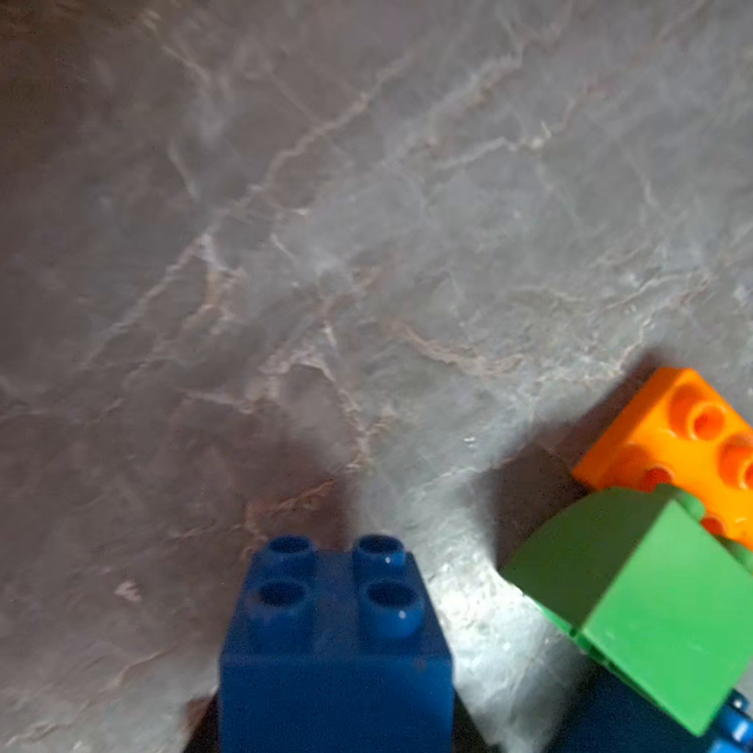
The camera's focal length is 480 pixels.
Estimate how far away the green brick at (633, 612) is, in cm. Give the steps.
Physical span: about 3.0 cm
Edge pixels: (595, 659), (703, 529)
Span in pixels = sqrt((703 - 595)^2 + (659 - 529)^2) = 169 px
Distance = focal length * physical span / span in pixels = 480 * 3.0 / 169 = 8.5 cm
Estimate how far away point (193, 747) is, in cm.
7.2
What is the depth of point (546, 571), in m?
0.102
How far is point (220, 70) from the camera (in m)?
0.102
